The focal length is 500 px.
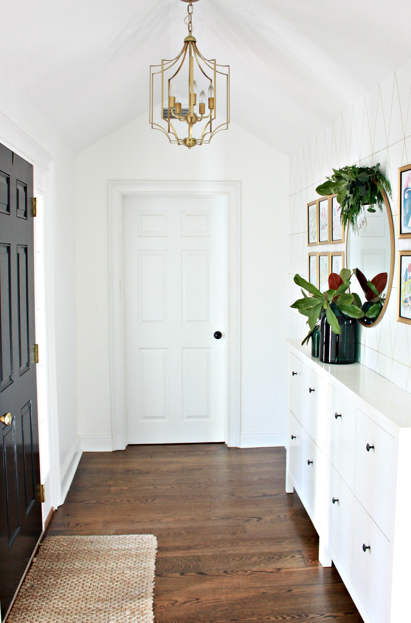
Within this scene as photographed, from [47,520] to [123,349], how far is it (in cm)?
143

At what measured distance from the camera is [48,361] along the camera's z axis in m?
3.00

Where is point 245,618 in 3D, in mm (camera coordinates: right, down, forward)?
(170, 1300, 2144)

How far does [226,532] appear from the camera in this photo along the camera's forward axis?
2.81 m

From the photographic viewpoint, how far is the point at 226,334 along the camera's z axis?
4.06 meters

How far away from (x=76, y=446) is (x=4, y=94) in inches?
104

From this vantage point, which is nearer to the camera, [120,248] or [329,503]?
[329,503]

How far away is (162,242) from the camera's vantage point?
4.01 metres

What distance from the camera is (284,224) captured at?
3.98 m

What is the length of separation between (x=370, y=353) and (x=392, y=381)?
0.28m

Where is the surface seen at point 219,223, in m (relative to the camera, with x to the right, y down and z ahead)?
(0.11, -0.71, 4.02)

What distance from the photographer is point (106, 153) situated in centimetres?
380

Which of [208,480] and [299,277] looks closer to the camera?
[299,277]

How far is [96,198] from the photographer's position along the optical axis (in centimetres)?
382

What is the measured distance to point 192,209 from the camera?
13.1 feet

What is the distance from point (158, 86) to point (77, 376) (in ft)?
7.22

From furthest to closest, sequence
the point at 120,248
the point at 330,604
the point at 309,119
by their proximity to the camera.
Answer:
the point at 120,248
the point at 309,119
the point at 330,604

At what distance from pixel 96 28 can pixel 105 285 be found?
81.5 inches

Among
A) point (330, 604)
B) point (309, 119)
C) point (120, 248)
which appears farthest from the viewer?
point (120, 248)

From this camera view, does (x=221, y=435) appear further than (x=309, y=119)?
Yes

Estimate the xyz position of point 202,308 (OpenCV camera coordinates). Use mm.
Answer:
(-21, -29, 4078)

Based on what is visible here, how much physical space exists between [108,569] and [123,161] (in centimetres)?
277

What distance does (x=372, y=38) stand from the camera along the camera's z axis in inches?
76.5
